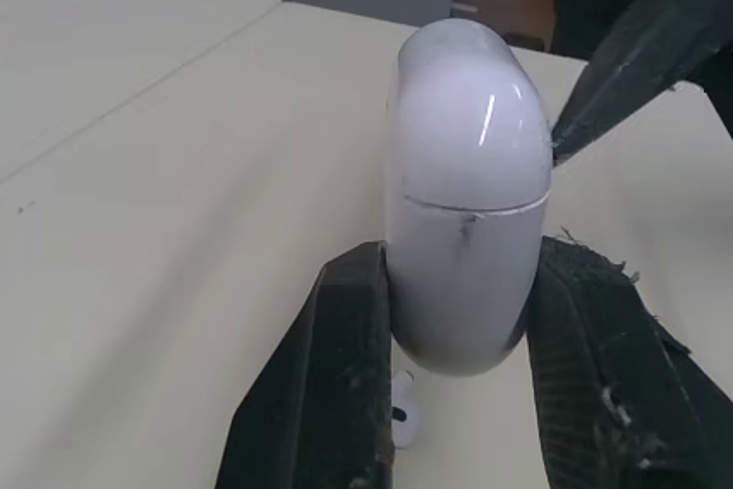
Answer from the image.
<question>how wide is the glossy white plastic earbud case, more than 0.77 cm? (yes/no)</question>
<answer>Yes.</answer>
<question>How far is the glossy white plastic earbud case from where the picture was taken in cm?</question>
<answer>7.3</answer>
